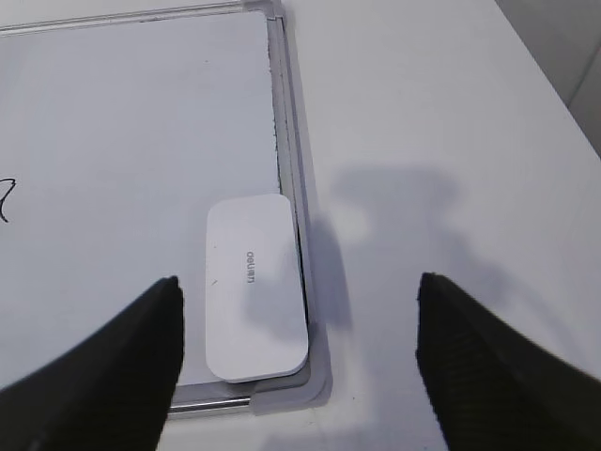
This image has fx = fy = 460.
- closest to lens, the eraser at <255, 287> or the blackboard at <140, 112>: the eraser
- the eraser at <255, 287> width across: 61 mm
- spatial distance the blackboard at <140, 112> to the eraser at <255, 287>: 244 mm
